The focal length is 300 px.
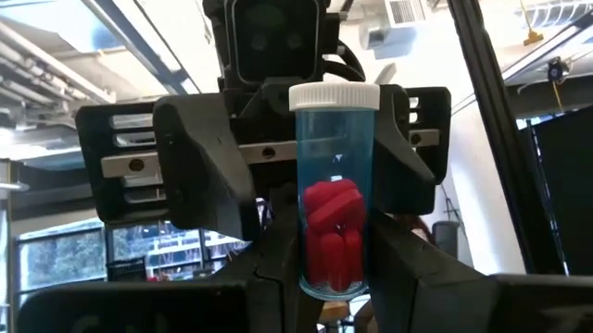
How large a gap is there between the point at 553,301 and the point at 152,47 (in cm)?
208.3

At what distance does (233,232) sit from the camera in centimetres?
9.4

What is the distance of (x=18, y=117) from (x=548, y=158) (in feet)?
15.70

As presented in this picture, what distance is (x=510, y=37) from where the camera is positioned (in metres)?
2.93

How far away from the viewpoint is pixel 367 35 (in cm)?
286.2

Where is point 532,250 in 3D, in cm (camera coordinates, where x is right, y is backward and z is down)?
(34.2, -43.6, 11.9)

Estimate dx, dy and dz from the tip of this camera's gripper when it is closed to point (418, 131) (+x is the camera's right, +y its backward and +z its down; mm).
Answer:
(53, -51, -39)

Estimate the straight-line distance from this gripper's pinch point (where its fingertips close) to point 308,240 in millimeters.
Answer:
21

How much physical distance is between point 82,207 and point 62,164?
28.19 inches

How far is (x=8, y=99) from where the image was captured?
9.232ft

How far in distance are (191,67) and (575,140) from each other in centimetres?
285.7

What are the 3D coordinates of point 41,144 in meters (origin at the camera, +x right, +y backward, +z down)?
(-3.022, -3.472, -0.289)

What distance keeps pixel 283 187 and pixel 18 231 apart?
19.649 feet

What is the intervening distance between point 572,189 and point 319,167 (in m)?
2.84

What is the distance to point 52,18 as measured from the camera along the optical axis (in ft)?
7.61

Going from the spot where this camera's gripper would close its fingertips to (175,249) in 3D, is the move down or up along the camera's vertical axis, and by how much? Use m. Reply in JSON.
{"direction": "down", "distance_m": 1.091}

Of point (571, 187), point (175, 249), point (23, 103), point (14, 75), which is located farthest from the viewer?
point (175, 249)

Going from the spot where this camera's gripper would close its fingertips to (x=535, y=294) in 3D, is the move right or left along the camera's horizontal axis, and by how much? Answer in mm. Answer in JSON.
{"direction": "right", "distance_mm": 18}

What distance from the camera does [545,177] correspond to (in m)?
2.32

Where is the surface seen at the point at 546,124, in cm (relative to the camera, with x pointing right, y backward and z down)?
(195.1, -234.8, -35.7)

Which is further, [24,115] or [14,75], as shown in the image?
[24,115]

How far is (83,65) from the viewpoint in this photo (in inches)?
117.56

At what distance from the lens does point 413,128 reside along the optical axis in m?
0.17

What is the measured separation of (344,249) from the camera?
0.09 meters

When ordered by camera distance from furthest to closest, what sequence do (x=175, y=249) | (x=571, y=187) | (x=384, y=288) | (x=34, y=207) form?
(x=34, y=207), (x=175, y=249), (x=571, y=187), (x=384, y=288)

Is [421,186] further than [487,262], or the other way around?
[487,262]

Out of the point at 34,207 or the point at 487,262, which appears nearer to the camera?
the point at 487,262
